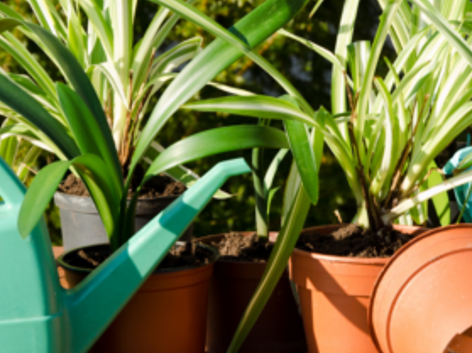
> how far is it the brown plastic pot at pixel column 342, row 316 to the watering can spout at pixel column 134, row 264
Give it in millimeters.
around 179 millimeters
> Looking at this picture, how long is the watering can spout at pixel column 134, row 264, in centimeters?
around 20.3 centimeters
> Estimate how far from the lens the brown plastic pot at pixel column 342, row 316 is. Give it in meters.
around 0.987 meters
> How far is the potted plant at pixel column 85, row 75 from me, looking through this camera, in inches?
around 38.7 inches
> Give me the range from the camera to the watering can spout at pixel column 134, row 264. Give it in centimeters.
around 94.9 centimeters
